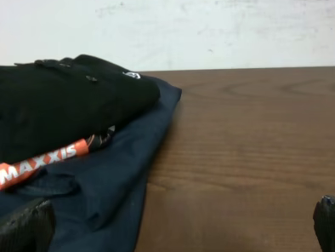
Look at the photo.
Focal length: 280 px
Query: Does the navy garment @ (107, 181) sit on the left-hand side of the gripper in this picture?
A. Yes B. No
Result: A
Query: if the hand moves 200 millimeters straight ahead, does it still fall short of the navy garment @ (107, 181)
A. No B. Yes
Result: A
